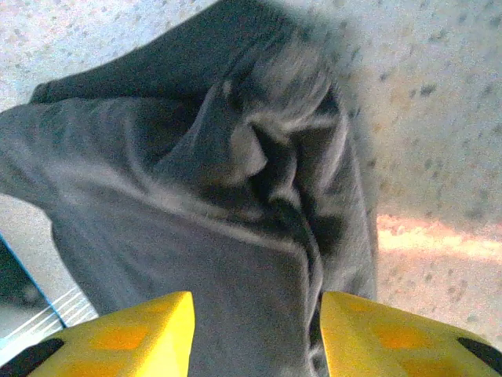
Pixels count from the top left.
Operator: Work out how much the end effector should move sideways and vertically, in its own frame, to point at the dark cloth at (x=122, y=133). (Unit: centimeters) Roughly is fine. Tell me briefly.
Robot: You'd move 5 centimeters to the left and 4 centimeters up.
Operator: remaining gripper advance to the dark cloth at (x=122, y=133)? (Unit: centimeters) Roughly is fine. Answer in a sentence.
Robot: The fingertips would come level with the dark cloth at (x=122, y=133) after a forward move of 4 centimeters.
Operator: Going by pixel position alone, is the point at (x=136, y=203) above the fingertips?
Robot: Yes.
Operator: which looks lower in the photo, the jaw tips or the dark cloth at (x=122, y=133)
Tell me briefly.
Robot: The jaw tips are lower in the photo.
